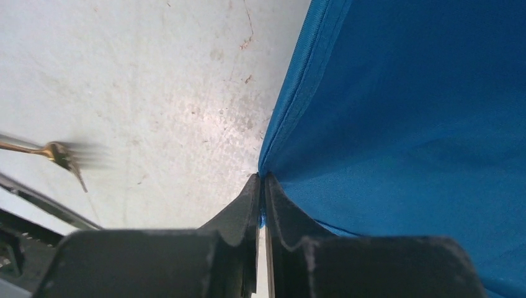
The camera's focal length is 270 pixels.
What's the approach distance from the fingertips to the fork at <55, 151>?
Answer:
0.049 m from the fingertips.
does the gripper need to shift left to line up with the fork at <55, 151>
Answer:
yes
